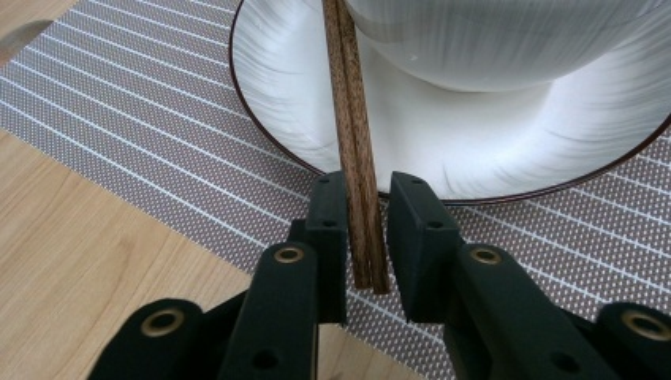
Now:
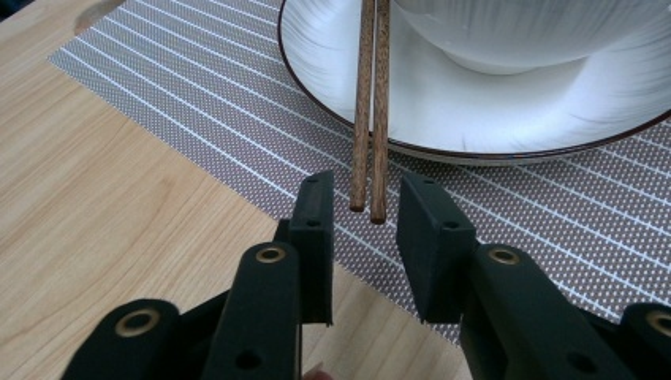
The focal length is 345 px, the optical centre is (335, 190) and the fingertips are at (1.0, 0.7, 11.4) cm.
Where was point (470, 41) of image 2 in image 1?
[447, 69]
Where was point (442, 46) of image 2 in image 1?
[416, 74]
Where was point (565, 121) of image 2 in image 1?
[550, 142]
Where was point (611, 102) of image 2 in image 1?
[595, 119]
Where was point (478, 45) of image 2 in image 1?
[456, 72]
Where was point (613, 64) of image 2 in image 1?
[593, 77]
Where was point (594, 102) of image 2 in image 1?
[577, 119]
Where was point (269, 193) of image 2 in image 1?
[243, 246]
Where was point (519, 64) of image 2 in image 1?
[501, 89]
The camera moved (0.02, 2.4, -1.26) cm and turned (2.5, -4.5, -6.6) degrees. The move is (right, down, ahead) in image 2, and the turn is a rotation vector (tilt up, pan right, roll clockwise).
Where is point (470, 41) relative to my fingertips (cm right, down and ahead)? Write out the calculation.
Match in image 1: (447, 69)
Lens distortion: small
Without the rotation = (447, 69) rotated by (-2.5, 4.5, 6.6) degrees = (489, 98)
Parallax in y = 98 − 41 = 57 px
Pixels from centre = 98 − 190 = -92 px
Depth = (focal length × move down − pixels from centre × move ahead) ÷ parallax = (345 × 2.4 − (-92) × (-1.26)) ÷ 57 = (828 − 115.92) ÷ 57 = 712.08 ÷ 57 = 12.5 cm
Right of the camera = (x − centre x) × depth ÷ focal length = (470 − 335) × 12.5 ÷ 345 = 4.9 cm
Down from the camera = (y − centre y) × depth ÷ focal length = (41 − 190) × 12.5 ÷ 345 = -5.4 cm
Offset = (right, down, depth) − fingertips = (4.9, -5.4, 12.5) − (1.0, 0.7, 11.4) = (3.9, -6.1, 1.1) cm
Would closing now pinch that exact spot? no
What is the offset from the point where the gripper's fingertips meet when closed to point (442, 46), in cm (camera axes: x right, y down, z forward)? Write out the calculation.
Match in image 1: (416, 74)
Lens distortion: small
Without the rotation = (416, 74) rotated by (-2.5, 4.5, 6.6) degrees = (456, 100)
Parallax in y = 100 − 46 = 54 px
Pixels from centre = 100 − 190 = -90 px
Depth = (focal length × move down − pixels from centre × move ahead) ÷ parallax = (345 × 2.4 − (-90) × (-1.26)) ÷ 54 = (828 − 113.4) ÷ 54 = 714.6 ÷ 54 = 13.2 cm
Right of the camera = (x − centre x) × depth ÷ focal length = (442 − 335) × 13.2 ÷ 345 = 4.1 cm
Down from the camera = (y − centre y) × depth ÷ focal length = (46 − 190) × 13.2 ÷ 345 = -5.5 cm
Offset = (right, down, depth) − fingertips = (4.1, -5.5, 13.2) − (1.0, 0.7, 11.4) = (3.1, -6.2, 1.8) cm
Would closing now pinch that exact spot? no
